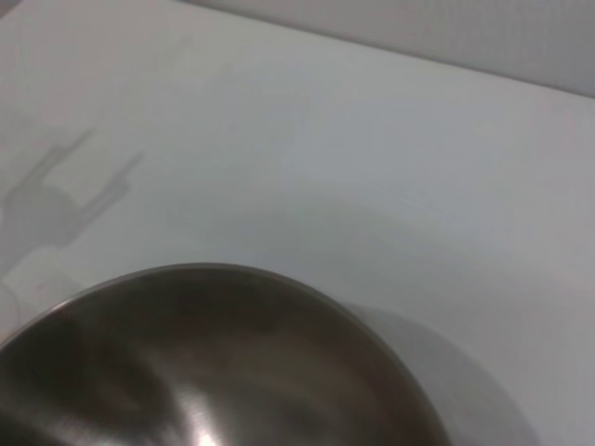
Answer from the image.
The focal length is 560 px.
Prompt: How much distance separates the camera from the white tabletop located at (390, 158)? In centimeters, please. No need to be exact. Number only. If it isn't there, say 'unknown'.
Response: 38

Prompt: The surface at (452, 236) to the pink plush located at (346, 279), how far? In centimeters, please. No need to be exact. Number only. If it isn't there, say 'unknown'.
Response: unknown

